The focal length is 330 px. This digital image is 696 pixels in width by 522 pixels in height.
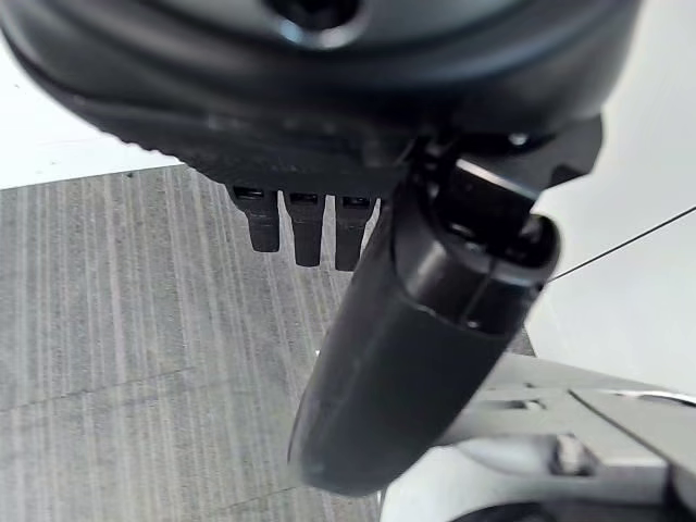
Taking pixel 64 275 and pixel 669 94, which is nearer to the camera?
pixel 669 94

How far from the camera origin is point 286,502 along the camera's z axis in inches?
21.26

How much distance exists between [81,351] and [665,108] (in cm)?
92.2

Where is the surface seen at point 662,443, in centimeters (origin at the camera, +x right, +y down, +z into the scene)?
(5.8, 3.3, 6.2)

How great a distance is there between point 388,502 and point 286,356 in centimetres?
57.3

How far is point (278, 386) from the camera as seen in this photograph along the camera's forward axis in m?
0.598

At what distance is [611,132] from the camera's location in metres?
0.414

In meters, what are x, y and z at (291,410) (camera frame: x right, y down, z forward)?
(-0.123, 0.247, 0.588)

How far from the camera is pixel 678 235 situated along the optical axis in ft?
1.205

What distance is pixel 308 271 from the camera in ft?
2.195

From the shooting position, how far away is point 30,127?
57.4cm

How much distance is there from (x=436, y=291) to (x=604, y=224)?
0.533 meters

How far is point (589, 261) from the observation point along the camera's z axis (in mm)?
501

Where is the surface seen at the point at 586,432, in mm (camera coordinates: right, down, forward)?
(43, 31, 63)

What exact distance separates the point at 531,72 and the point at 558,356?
0.707 m

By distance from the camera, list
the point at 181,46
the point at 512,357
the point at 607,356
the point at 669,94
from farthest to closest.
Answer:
the point at 607,356, the point at 669,94, the point at 512,357, the point at 181,46

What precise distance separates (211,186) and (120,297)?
28.1 centimetres

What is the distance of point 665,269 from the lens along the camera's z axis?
15.41 inches

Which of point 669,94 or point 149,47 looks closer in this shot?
point 149,47

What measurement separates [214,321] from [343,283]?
0.836ft

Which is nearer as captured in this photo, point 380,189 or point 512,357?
point 380,189

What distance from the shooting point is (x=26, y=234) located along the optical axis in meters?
0.645

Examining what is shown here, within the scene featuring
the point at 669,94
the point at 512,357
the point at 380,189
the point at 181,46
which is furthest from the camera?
the point at 669,94
